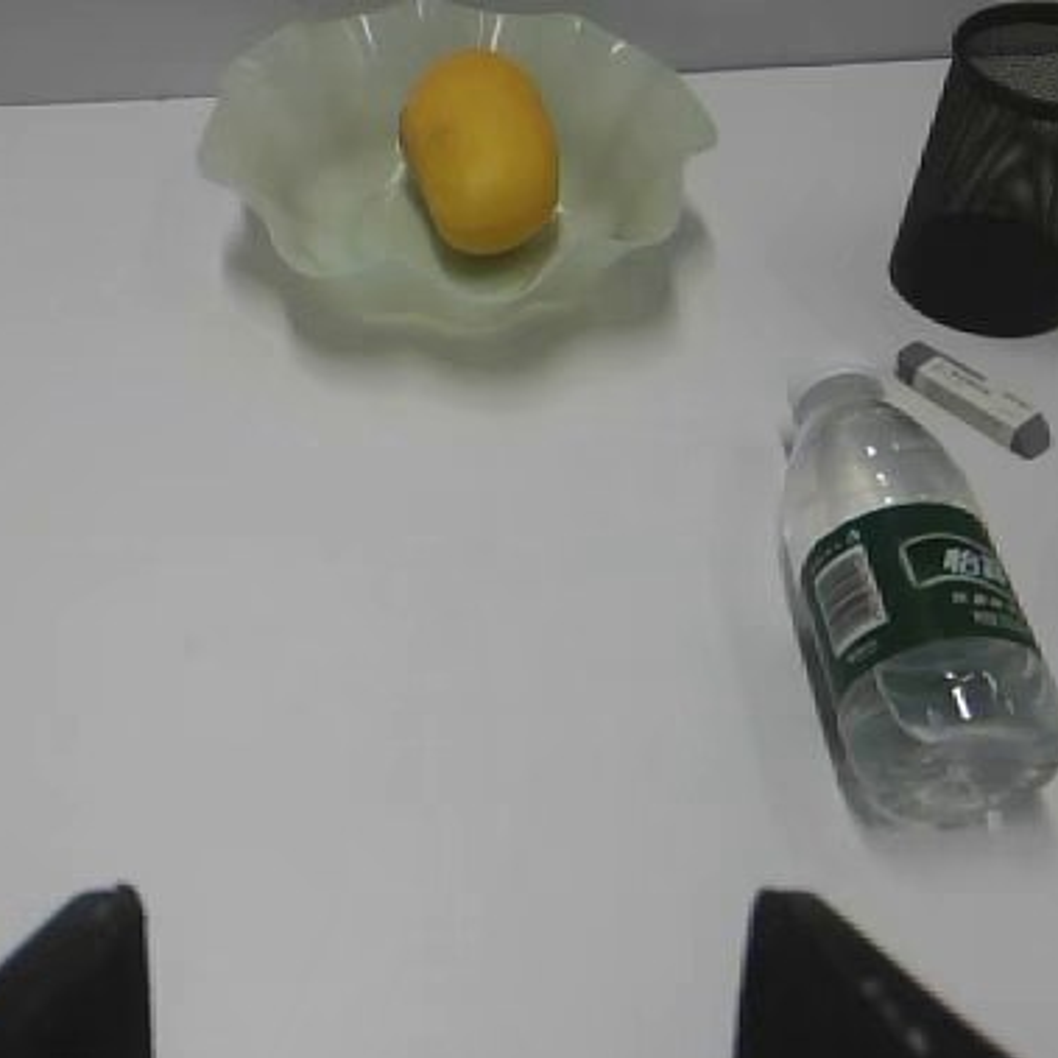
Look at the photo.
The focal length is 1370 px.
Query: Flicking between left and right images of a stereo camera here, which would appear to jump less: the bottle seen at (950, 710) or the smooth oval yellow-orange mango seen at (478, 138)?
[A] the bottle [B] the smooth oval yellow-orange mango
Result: [B] the smooth oval yellow-orange mango
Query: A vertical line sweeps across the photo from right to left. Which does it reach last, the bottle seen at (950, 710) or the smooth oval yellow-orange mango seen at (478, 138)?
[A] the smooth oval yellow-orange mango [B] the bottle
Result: [A] the smooth oval yellow-orange mango
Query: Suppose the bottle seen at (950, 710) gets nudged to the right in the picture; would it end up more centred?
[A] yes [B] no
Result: [B] no
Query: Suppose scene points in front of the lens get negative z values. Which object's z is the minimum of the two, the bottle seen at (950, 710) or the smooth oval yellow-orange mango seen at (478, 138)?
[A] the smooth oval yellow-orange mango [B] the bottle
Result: [A] the smooth oval yellow-orange mango
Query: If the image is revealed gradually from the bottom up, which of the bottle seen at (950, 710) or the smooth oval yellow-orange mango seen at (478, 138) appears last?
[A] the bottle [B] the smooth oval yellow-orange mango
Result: [B] the smooth oval yellow-orange mango
